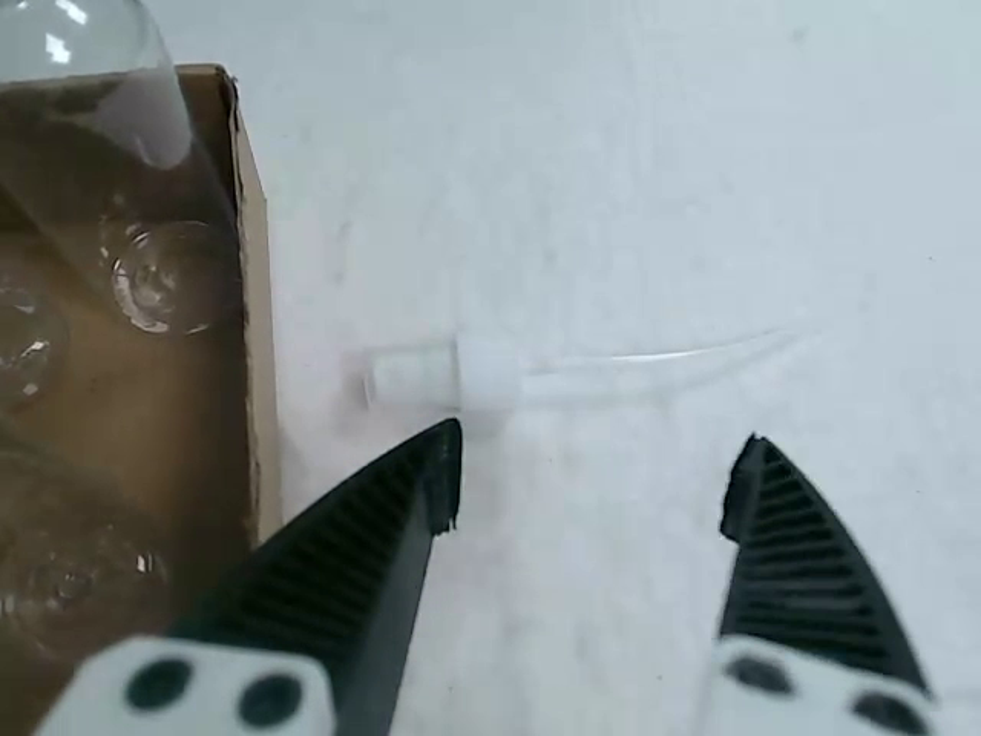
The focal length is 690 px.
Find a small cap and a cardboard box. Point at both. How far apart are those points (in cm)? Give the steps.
Small cap: at (465, 374), depth ≈ 20.5 cm
Cardboard box: at (164, 414), depth ≈ 19.8 cm
Offset in the image plane ≈ 8.6 cm
Depth offset = 20.5 − 19.8 = 0.7 cm
Straight-line distance = √(offset in the image plane² + depth offset²) = √(8.6² + 0.7²) = 8.6 cm
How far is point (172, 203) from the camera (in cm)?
20.0
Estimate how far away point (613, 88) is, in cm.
28.5
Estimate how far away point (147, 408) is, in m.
0.198
